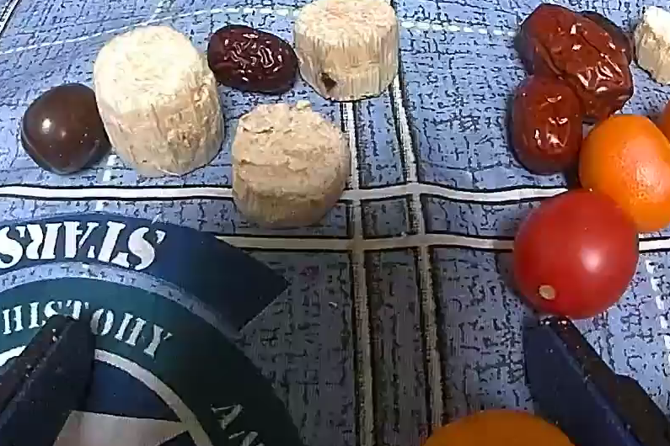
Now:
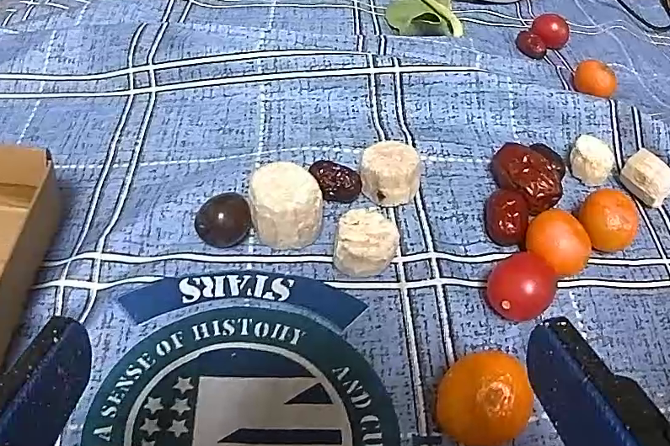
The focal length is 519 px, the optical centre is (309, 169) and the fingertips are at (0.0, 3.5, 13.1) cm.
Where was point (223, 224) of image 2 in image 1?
[52, 135]
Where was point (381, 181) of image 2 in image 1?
[326, 55]
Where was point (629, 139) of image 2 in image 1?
out of view
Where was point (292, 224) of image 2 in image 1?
[156, 132]
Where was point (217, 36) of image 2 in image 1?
out of view
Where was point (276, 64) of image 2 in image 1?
out of view
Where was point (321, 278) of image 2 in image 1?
[212, 228]
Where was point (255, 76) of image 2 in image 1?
out of view
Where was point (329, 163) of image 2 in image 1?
[243, 29]
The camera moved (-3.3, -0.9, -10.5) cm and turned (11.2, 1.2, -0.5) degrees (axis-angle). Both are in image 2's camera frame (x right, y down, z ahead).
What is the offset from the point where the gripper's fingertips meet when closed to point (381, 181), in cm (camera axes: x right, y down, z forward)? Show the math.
Same point in image 1: (326, 55)
Lens distortion: small
Corrected for the turn = (326, 55) rotated by (-11.2, -1.2, 0.5) degrees = (315, 158)
Parallax in x = 315 - 381 = -66 px
Pixels from centre = 315 - 309 = 6 px
Depth = (focal length × move right - pixels from centre × move ahead) / parallax = (519 × (-3.3) - 6 × (-10.5)) / (-66) = (-1712.7 - (-63)) / (-66) = -1649.7 / (-66) = 25.0 cm
Right of the camera = (x - centre x) × depth / focal length = (381 - 309) × 25.0 / 519 = 3.5 cm
Down from the camera = (y - centre y) × depth / focal length = (181 - 169) × 25.0 / 519 = 0.6 cm
From the fingertips = (right, down, depth) - fingertips = (3.5, 0.6, 25.0) - (0.0, 3.5, 13.1) = (3.5, -2.9, 11.9) cm
Would the fingertips close on that exact spot? no
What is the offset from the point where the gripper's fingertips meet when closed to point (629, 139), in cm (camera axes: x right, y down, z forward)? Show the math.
Same point in image 1: out of view, so can't triangulate
Estimated depth ≈ 28.4 cm
Right of the camera ≈ 20.3 cm
Down from the camera ≈ -1.9 cm
From the fingertips = (right, down, depth) - fingertips = (20.3, -1.9, 28.4) - (0.0, 3.5, 13.1) = (20.3, -5.4, 15.3) cm
Would the fingertips close on that exact spot? no
